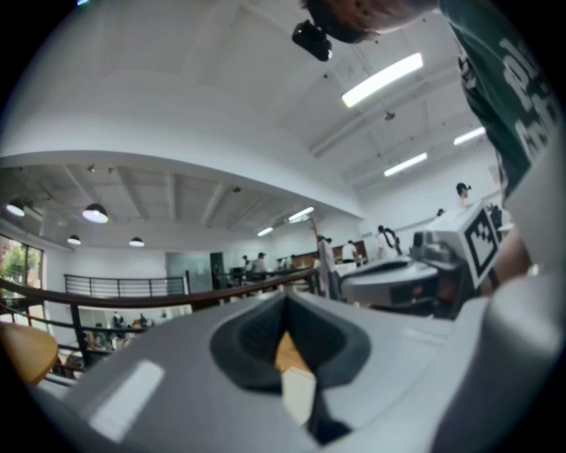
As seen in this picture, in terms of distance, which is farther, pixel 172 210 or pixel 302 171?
pixel 172 210

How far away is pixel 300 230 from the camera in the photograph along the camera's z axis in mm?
5971

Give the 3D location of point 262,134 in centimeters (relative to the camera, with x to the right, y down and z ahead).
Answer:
(-34.4, -145.6, 187.4)

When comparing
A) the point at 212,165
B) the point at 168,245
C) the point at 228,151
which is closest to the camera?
the point at 212,165

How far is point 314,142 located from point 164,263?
738.6cm

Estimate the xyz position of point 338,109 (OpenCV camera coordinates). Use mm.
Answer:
(1052, -2259, 1981)

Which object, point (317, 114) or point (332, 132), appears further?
point (332, 132)

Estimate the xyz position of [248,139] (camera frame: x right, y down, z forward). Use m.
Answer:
(-0.498, -1.211, 1.638)

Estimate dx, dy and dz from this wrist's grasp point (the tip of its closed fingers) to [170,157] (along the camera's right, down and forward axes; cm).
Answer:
(-103.6, -67.9, 80.1)

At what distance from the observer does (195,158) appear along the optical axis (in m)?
1.074

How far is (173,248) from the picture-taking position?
4.731 m

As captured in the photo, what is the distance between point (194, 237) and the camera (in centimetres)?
541.6

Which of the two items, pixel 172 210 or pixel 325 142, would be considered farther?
pixel 172 210

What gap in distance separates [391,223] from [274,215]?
185.04 inches

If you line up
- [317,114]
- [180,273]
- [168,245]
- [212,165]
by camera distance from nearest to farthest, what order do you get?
[212,165]
[317,114]
[168,245]
[180,273]

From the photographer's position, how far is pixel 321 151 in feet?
9.187

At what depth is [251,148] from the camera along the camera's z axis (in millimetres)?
1632

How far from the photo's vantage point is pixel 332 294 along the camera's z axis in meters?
1.346

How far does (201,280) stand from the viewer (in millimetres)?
5730

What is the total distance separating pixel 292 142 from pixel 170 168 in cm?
224.5

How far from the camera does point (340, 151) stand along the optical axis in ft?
9.967

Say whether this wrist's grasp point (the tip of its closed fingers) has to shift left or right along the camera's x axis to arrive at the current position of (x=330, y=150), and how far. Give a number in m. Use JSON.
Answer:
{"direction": "right", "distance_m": 1.042}

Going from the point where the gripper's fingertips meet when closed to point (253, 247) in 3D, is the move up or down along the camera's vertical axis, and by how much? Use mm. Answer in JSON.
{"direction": "down", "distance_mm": 1025}

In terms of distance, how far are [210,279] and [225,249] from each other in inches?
70.75

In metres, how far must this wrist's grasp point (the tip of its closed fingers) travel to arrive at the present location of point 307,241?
5.697

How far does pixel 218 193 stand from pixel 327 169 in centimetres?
318.5

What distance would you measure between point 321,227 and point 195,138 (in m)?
5.574
